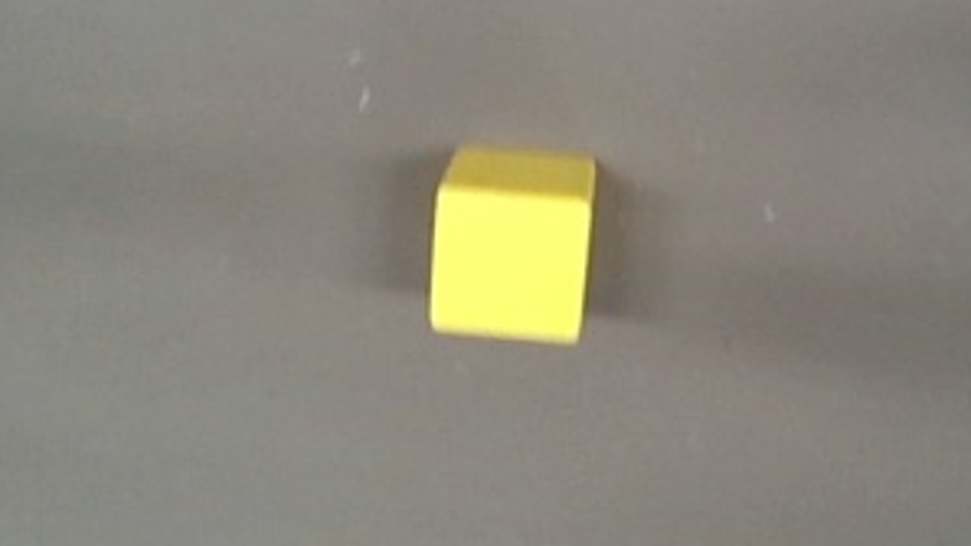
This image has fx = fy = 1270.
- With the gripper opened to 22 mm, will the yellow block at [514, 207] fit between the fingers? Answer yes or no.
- No
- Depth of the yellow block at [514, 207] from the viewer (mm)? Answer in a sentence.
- The camera is separated from the yellow block at [514, 207] by 410 mm.
